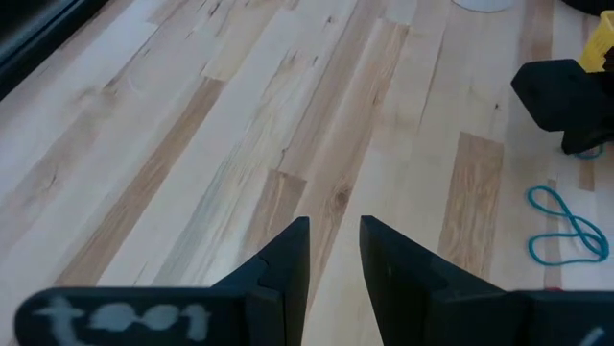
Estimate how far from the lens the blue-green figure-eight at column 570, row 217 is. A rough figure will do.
29 cm.
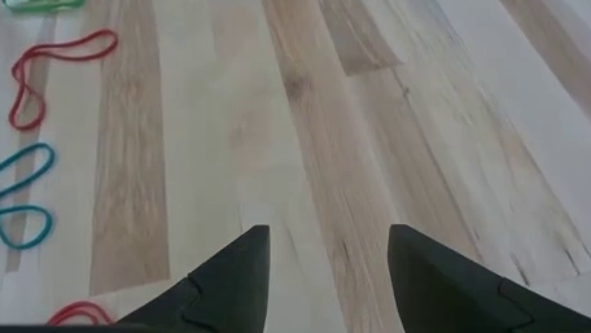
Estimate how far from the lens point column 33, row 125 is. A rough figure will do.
30 cm.
